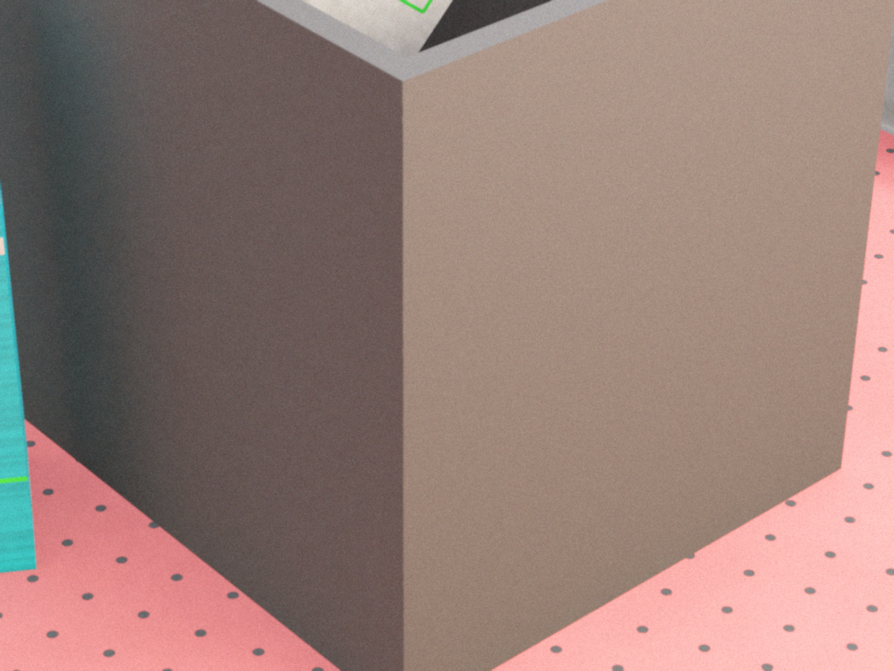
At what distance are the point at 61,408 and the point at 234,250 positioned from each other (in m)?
0.156

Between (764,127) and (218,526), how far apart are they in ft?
0.715

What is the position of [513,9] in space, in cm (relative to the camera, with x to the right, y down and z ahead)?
(2.4, -11.8, 92.5)

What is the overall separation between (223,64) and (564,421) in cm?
15.0

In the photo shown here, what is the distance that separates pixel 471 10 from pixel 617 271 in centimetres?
21.5

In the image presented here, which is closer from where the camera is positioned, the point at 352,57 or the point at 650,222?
the point at 352,57

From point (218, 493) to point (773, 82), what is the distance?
0.220 metres

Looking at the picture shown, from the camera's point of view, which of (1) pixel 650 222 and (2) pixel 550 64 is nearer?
(2) pixel 550 64

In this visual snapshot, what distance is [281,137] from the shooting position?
716 millimetres

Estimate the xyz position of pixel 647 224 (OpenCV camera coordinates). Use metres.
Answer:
(0.059, -0.033, 0.758)

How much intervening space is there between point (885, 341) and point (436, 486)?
0.909 ft

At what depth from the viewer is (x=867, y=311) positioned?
3.208ft

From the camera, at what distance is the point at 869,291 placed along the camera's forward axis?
0.990 metres

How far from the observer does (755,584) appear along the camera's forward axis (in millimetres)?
840

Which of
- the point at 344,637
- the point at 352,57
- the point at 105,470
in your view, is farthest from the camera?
the point at 105,470

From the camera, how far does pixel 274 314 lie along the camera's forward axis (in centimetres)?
75.4

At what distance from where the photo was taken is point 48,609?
826 millimetres

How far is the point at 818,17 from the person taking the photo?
77.1cm

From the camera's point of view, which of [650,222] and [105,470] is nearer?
[650,222]

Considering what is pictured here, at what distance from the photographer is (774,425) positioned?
852mm

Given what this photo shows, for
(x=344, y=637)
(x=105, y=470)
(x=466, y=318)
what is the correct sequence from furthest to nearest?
1. (x=105, y=470)
2. (x=344, y=637)
3. (x=466, y=318)

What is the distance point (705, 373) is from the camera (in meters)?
0.812

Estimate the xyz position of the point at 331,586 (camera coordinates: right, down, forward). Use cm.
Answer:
(-3.6, 7.7, 78.7)
